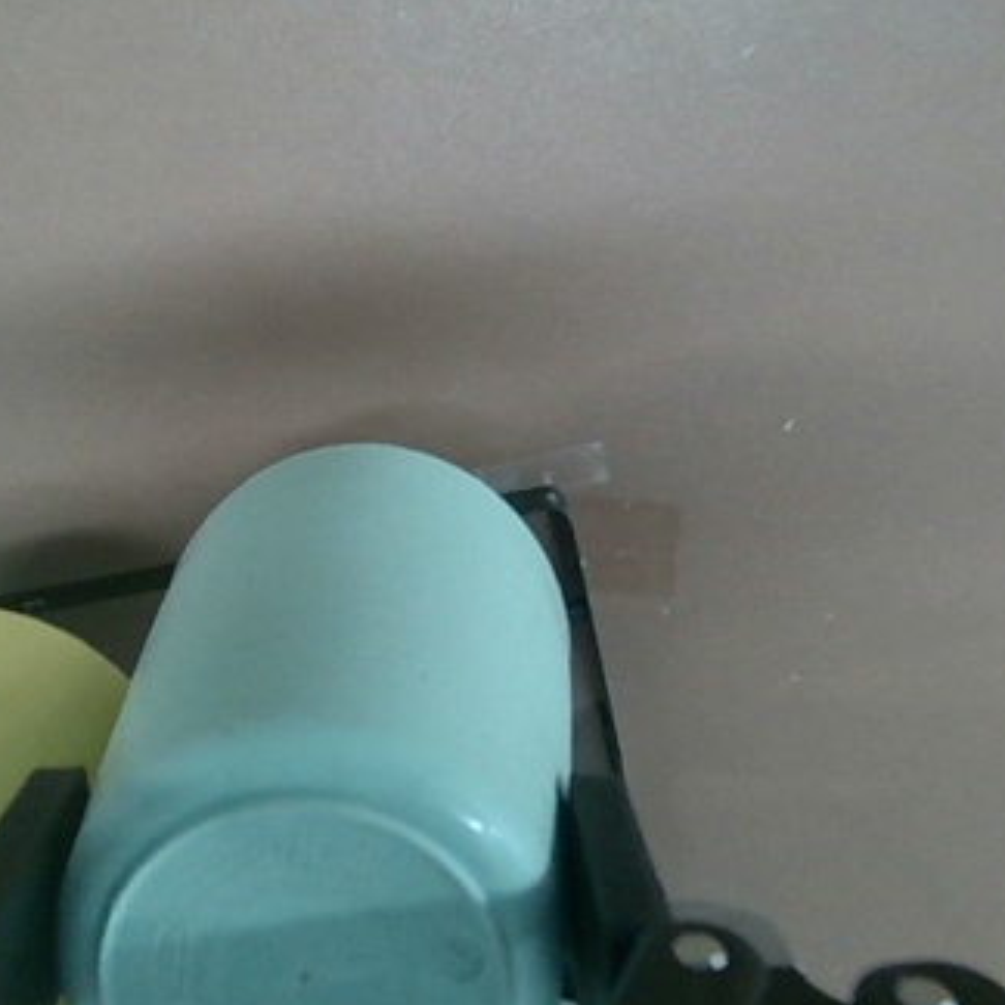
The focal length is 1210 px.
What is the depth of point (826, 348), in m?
0.27
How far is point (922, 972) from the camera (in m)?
0.11
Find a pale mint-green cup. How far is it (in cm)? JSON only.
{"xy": [333, 801], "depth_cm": 12.5}
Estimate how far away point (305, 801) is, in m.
0.12
